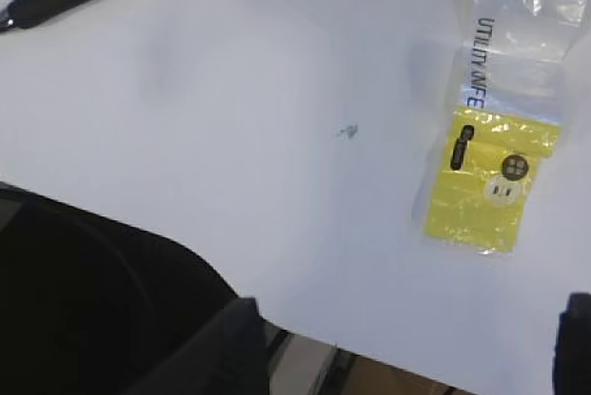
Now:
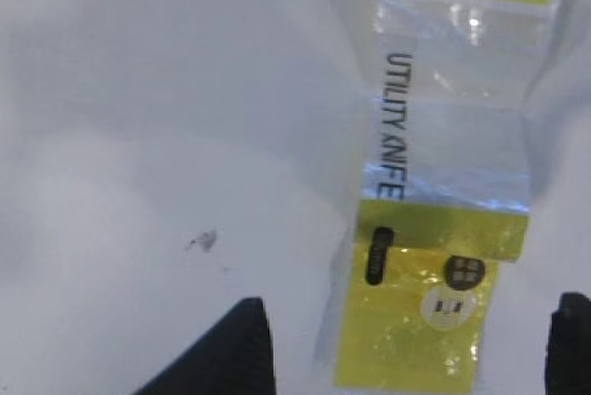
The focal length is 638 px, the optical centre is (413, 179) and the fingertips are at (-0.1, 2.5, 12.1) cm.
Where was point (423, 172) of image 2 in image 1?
[496, 94]
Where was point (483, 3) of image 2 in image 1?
out of view
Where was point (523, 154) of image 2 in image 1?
[561, 90]
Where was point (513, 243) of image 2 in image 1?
[550, 145]
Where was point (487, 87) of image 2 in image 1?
[540, 45]
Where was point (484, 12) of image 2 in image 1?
out of view
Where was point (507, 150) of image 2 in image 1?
[550, 87]
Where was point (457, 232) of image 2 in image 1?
[514, 134]
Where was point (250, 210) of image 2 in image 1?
[380, 114]
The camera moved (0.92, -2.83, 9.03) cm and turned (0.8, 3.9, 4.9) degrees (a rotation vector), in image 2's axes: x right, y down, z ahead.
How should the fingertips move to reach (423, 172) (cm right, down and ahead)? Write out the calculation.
Match in image 1: (496, 94)
Lens distortion: small
Without the rotation = (496, 94) rotated by (-0.8, -3.9, -4.9) degrees = (445, 99)
Disparity in y = 99 - 172 = -73 px
Pixels from centre = 99 - 179 = -80 px
Depth = (focal length × move down - pixels from centre × move ahead) / disparity = (638 × (-2.83) - (-80) × 9.03) / (-73) = (-1805.54 - (-722.4)) / (-73) = -1083.14 / (-73) = 14.8 cm
Right of the camera = (x - centre x) × depth / focal length = (423 - 413) × 14.8 / 638 = 0.2 cm
Down from the camera = (y - centre y) × depth / focal length = (172 - 179) × 14.8 / 638 = -0.2 cm
From the fingertips = (right, down, depth) - fingertips = (0.2, -0.2, 14.8) - (-0.1, 2.5, 12.1) = (0.3, -2.7, 2.7) cm
Would closing now pinch that exact spot? no
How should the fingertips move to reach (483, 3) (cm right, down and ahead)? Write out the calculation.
Match in image 1: out of view, so can't triangulate
Estimated depth ≈ 13.7 cm
Right of the camera = (x - centre x) × depth / focal length = (483 - 413) × 13.7 / 638 = 1.5 cm
Down from the camera = (y - centre y) × depth / focal length = (3 - 179) × 13.7 / 638 = -3.8 cm
From the fingertips = (right, down, depth) - fingertips = (1.5, -3.8, 13.7) - (-0.1, 2.5, 12.1) = (1.6, -6.3, 1.6) cm
Would closing now pinch that exact spot? no
